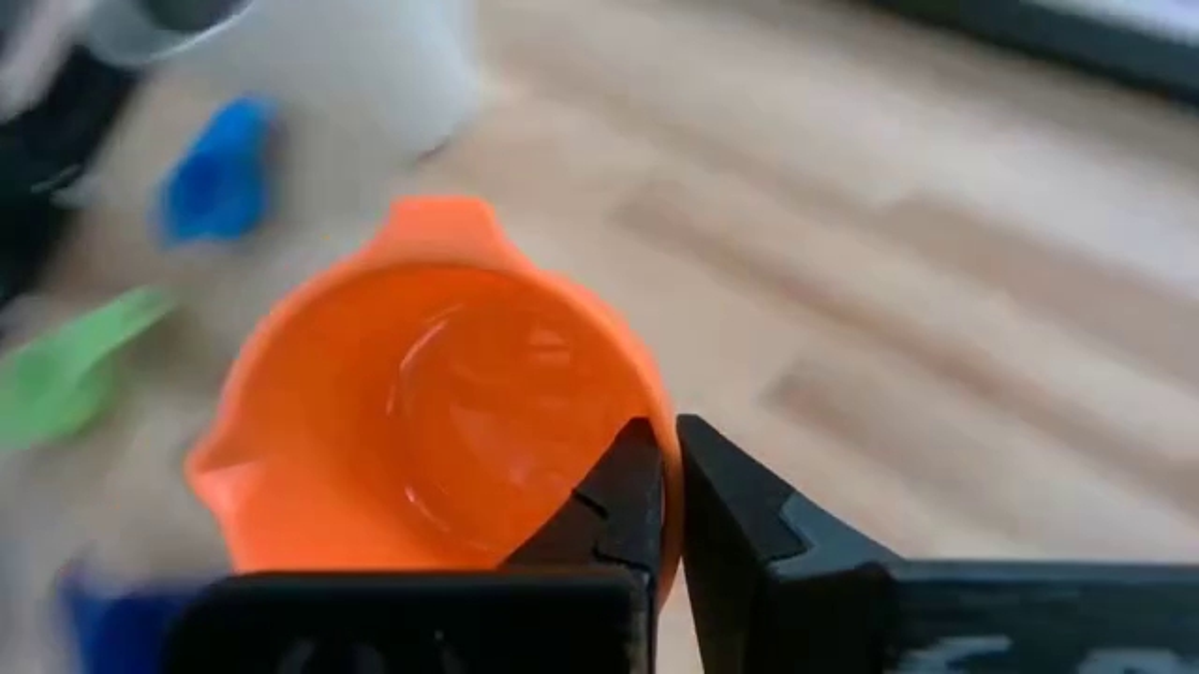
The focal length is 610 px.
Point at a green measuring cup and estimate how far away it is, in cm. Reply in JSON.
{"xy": [57, 373], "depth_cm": 38.4}
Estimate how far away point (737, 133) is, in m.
0.300
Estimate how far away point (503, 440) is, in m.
0.134
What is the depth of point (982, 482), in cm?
24.1
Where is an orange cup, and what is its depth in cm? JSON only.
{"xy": [439, 384], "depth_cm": 13.5}
